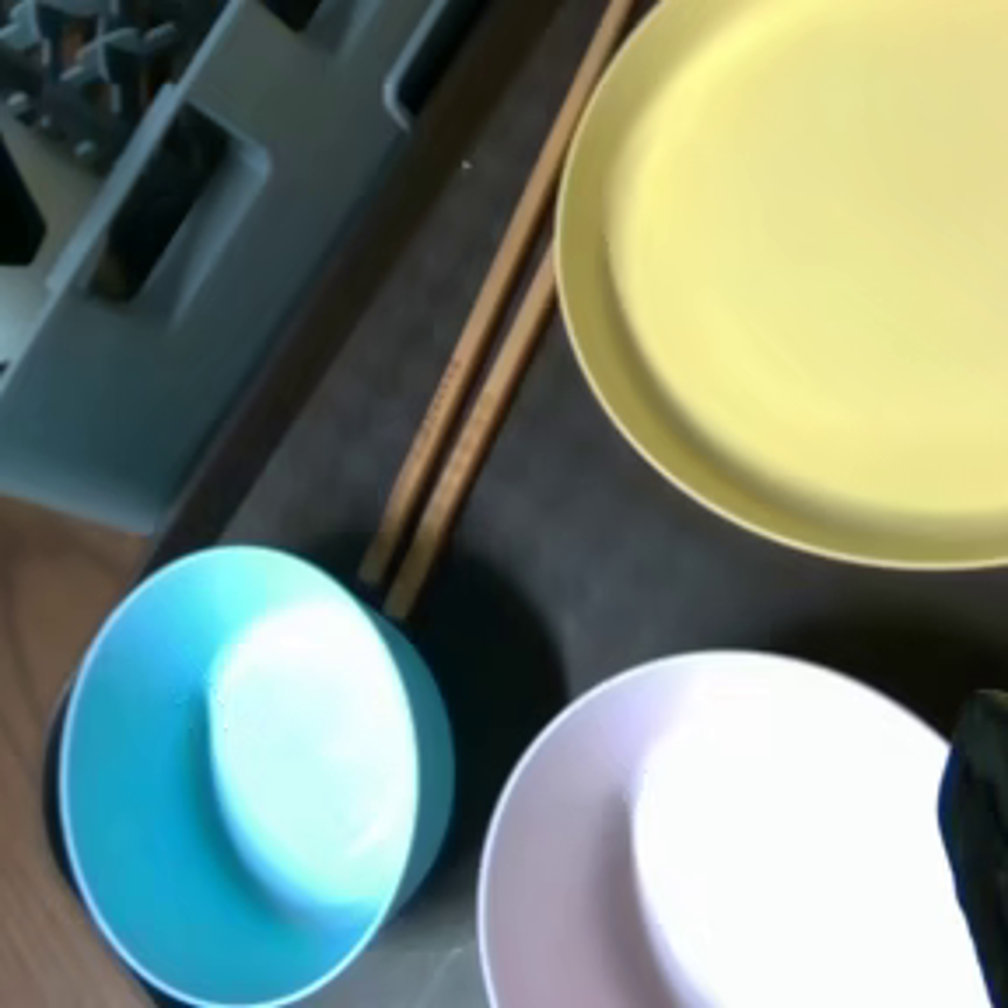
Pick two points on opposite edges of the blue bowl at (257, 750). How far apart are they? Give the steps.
Actual span: about 11.5 cm
Edge pixels: (92, 649), (393, 911)
Span in the image = sqrt((393 - 92)^2 + (911 - 649)^2) = 399 px
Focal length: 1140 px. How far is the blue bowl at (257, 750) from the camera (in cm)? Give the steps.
Distance from the camera = focal length * actual span / span in the image = 1140 * 11.5 / 399 = 32.9 cm
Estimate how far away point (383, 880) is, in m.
0.32
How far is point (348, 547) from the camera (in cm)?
35.7
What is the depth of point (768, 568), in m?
0.29
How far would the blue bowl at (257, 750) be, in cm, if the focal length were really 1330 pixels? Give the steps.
Distance from the camera = focal length * actual span / span in the image = 1330 * 11.5 / 399 = 38.3 cm
